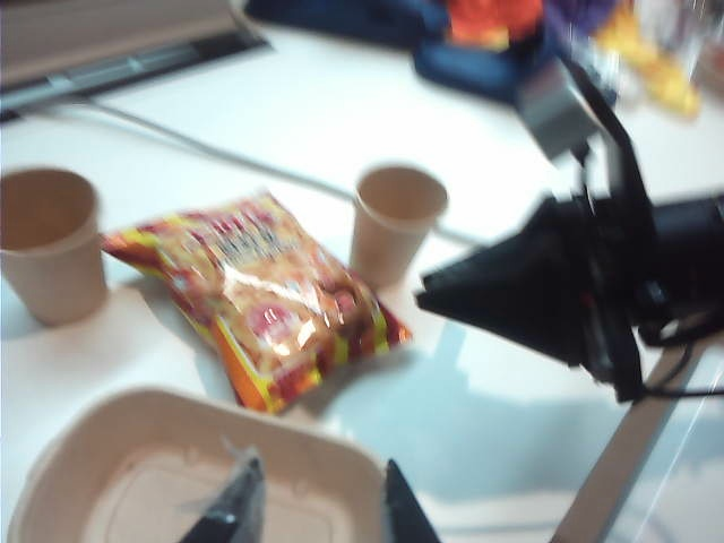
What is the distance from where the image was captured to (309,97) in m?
0.604

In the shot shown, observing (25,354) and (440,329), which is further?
(440,329)

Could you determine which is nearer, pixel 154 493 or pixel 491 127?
pixel 154 493

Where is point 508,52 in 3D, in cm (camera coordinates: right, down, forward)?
(18.8, -30.4, 71.1)

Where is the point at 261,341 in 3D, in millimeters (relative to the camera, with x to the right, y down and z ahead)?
(-70, 43, 325)

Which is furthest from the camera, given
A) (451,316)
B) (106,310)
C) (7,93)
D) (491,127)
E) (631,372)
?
(491,127)

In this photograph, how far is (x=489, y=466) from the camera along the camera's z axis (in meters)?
0.359

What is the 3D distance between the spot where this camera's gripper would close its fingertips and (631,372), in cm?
15.2

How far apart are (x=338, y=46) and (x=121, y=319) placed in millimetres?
483

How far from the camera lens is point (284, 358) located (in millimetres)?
325

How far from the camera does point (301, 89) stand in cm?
61.1

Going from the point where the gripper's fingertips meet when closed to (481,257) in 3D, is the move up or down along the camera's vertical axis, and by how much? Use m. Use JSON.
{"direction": "up", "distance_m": 0.046}

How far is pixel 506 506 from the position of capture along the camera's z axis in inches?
13.56

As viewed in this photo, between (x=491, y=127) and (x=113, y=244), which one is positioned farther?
(x=491, y=127)

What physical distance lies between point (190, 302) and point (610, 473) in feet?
1.056

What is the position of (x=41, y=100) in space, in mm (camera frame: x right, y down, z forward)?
(-324, -170, 506)

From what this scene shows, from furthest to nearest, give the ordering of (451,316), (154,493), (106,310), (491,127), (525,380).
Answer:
1. (491,127)
2. (525,380)
3. (106,310)
4. (154,493)
5. (451,316)

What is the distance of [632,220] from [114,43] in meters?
0.596

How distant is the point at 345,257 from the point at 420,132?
0.743 ft

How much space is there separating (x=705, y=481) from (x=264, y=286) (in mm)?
356

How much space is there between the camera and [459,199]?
0.540 metres

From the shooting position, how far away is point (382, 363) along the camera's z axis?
396 millimetres

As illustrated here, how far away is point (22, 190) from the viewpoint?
32.8 cm

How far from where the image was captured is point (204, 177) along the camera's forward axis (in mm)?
485

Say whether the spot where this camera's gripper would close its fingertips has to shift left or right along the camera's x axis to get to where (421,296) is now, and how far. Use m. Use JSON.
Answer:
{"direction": "right", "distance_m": 0.036}

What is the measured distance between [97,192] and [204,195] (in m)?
0.148

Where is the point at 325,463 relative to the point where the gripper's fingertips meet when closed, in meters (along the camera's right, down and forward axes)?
(-0.019, 0.077, 0.215)
